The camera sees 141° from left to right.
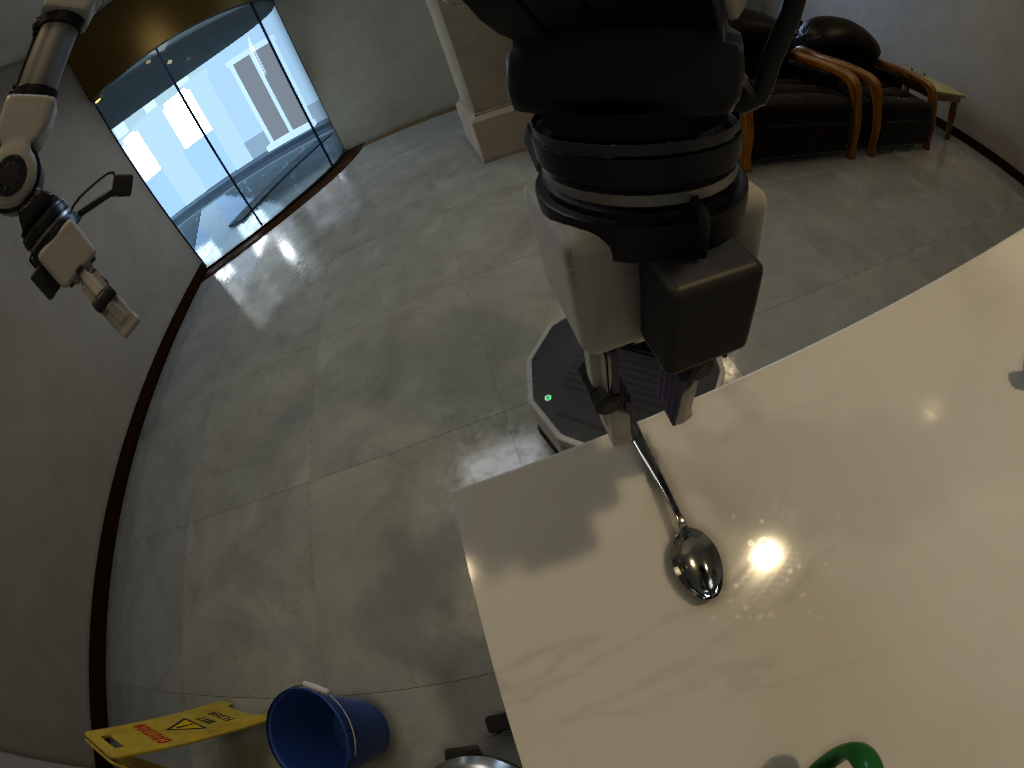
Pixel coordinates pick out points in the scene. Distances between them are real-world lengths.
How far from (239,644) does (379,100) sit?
514.3 cm

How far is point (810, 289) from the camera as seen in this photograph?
1.404m

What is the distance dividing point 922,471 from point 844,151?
330.1 cm

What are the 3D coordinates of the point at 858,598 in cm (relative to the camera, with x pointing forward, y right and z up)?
(16.6, 20.9, -12.9)

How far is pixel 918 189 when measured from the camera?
1622 millimetres

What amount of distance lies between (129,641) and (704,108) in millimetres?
2577

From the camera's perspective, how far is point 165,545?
1.438m

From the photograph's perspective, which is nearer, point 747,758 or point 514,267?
point 747,758

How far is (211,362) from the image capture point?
221.2 centimetres

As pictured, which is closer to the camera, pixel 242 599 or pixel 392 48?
pixel 242 599

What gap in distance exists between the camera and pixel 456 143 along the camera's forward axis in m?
3.242

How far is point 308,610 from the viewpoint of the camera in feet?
3.751

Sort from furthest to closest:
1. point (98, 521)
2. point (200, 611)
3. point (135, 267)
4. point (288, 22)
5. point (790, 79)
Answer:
1. point (288, 22)
2. point (135, 267)
3. point (790, 79)
4. point (98, 521)
5. point (200, 611)

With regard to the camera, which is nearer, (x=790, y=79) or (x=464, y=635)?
(x=464, y=635)

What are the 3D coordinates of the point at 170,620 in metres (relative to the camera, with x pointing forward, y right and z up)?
(1.189, -1.512, -1.047)

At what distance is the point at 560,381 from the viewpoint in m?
1.136

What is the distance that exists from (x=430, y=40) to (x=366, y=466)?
15.328ft

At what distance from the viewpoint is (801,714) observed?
0.457ft

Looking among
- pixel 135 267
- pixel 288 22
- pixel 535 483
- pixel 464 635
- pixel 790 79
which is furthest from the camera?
pixel 288 22

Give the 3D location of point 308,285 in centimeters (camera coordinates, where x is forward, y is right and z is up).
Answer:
(236.5, -128.3, 62.1)

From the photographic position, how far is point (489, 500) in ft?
0.899

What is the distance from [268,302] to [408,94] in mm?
3262

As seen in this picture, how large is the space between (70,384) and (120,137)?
8530mm
